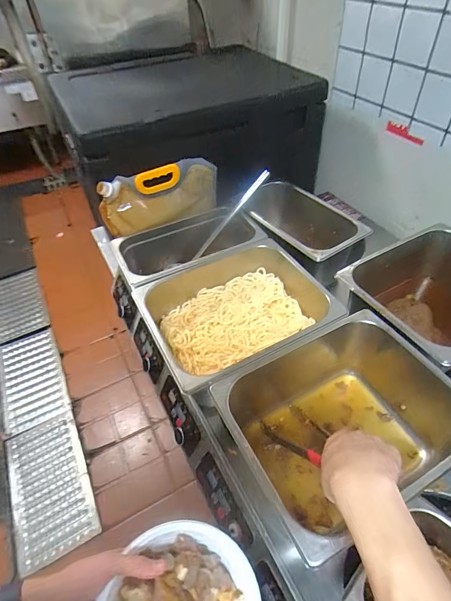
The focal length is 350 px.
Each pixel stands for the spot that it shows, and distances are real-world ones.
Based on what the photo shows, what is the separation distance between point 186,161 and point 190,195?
0.085 m

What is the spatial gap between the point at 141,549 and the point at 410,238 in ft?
2.454

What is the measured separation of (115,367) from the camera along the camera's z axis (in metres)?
1.830

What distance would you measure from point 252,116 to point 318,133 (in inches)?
10.00

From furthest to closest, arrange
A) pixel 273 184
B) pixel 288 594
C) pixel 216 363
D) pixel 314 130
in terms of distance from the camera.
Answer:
pixel 314 130, pixel 273 184, pixel 216 363, pixel 288 594

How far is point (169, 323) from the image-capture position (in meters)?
0.720

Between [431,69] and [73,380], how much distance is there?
186.6 centimetres

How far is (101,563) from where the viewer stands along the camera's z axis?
0.366 m

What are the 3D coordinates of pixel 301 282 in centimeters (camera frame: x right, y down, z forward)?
(16.2, -3.8, 74.1)

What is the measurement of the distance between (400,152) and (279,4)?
2.222ft

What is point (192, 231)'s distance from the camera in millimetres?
884

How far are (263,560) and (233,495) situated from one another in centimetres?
9.7

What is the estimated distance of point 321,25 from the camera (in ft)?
3.890

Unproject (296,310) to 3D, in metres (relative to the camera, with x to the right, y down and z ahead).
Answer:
(0.154, 0.022, 0.743)

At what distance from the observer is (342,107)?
3.330ft

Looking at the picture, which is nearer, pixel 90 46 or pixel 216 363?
pixel 216 363

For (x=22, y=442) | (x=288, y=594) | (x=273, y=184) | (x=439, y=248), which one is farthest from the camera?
(x=22, y=442)

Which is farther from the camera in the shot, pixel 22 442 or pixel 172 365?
pixel 22 442

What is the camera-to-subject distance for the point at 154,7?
4.385 ft

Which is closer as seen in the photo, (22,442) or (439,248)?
(439,248)

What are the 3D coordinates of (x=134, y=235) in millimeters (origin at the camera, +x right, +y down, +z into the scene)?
(-212, -152, 830)

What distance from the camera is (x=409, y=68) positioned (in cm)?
81.4

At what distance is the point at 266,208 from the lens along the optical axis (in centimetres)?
100.5
